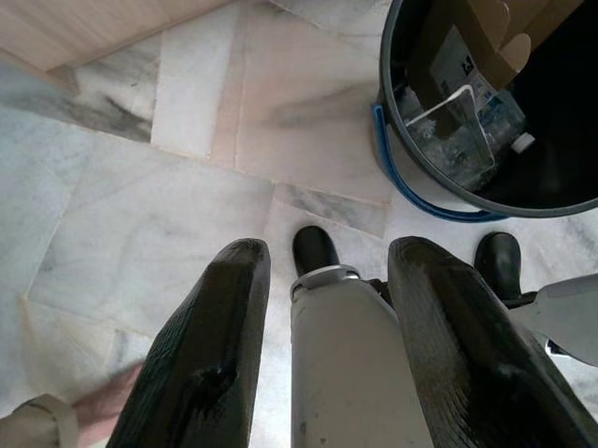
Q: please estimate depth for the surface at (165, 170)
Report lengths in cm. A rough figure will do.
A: 67cm
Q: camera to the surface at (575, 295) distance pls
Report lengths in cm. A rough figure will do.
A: 37cm
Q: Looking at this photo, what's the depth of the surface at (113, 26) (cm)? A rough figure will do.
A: 58cm
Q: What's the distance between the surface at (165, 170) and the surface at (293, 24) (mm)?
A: 345mm
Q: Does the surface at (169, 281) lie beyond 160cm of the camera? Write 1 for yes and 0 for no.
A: 0
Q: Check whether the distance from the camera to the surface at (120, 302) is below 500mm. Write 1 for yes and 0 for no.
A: 0
